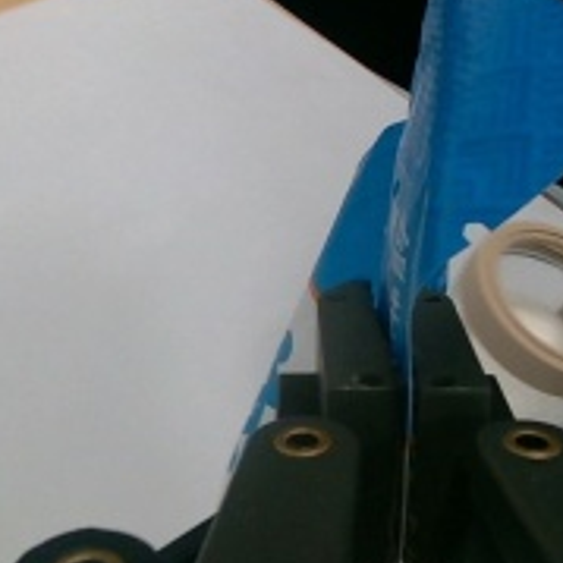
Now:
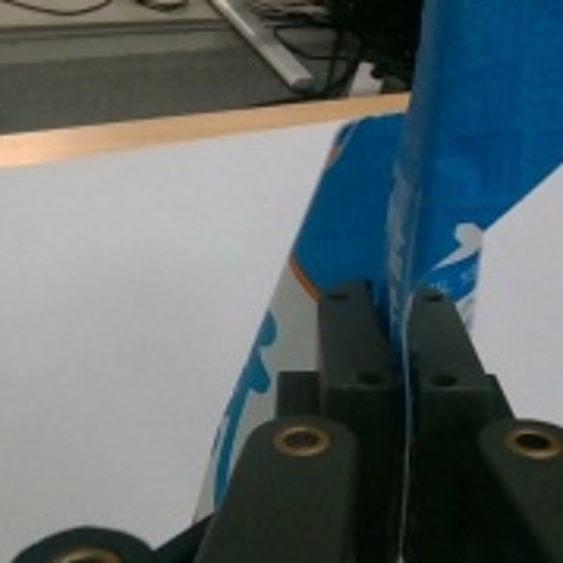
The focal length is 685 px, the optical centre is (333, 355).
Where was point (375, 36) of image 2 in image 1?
out of view
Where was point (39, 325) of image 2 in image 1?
out of view
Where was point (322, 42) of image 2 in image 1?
out of view
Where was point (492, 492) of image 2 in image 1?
on the gripper
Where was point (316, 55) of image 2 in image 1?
out of view
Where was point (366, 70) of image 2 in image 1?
out of view
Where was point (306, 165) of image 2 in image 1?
out of view
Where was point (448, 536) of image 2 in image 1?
on the gripper
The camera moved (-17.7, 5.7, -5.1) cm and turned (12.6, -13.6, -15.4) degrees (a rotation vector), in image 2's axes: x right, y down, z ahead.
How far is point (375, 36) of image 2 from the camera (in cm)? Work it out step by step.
In image 1: out of view, so can't triangulate
Estimated depth ≈ 196.5 cm
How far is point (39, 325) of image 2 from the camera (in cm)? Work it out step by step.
In image 1: out of view, so can't triangulate
Estimated depth ≈ 26.2 cm
